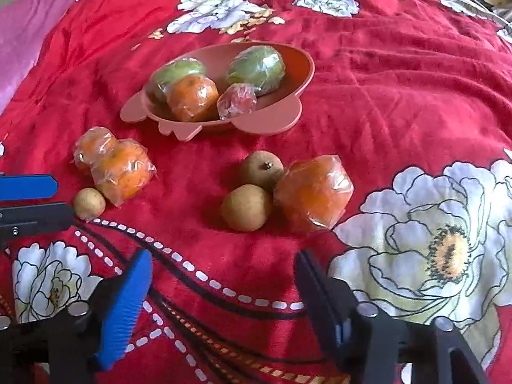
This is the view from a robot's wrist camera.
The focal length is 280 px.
<question>Express, in the camera's frame, the shift needed to bring the bowl at (277, 111) to the location of the small brown round fruit at (247, 206): left/right, up/down, forward/back. Measure in inches. A rough figure will do.</question>
<answer>left: 1, then down: 2, then back: 1</answer>
<question>Is the small brown round fruit at (247, 206) too big across to fit between gripper fingers set to 2 inches?</question>
<answer>No</answer>
